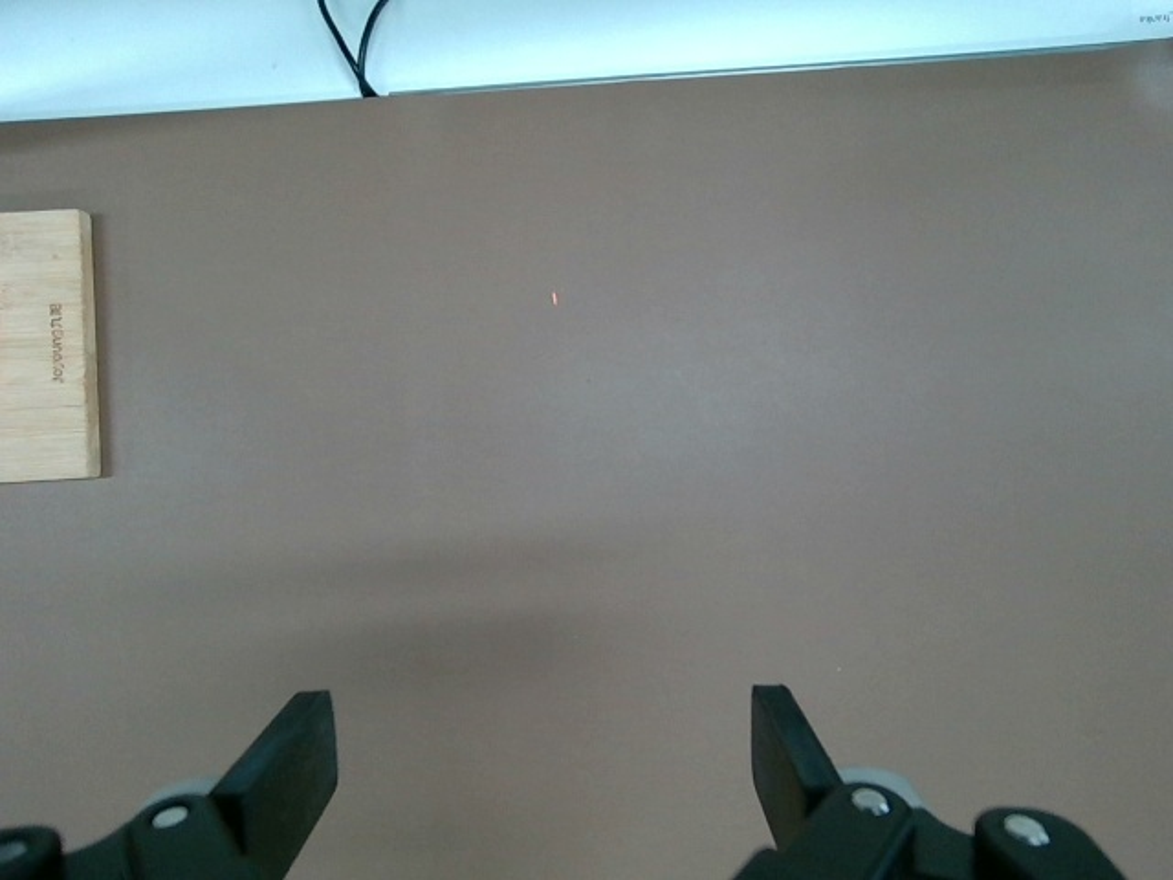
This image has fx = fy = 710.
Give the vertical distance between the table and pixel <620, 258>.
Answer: approximately 0.000 m
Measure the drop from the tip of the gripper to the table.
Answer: approximately 0.465 m
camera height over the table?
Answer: approximately 0.630 m
